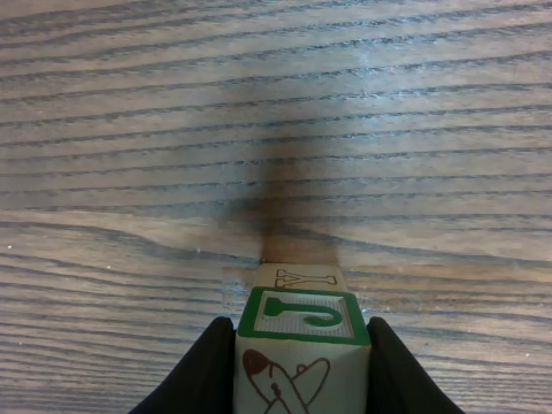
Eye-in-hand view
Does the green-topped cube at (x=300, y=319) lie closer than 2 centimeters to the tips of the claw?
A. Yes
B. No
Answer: A. Yes
